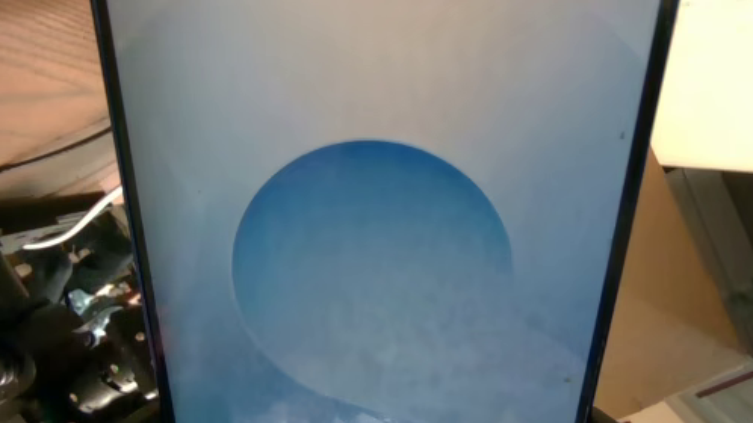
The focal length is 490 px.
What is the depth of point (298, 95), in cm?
6.9
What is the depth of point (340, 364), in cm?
8.3
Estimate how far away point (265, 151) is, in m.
0.07
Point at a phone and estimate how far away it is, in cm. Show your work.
Position in the image: (381, 136)
Edge pixels: (136, 256), (623, 256)
Span in the image = 623 - 136 = 487 px
Actual span ≈ 7.6 cm
Distance from the camera = focal length × actual span / span in the image = 490 × 7.6 / 487 = 7.6 cm
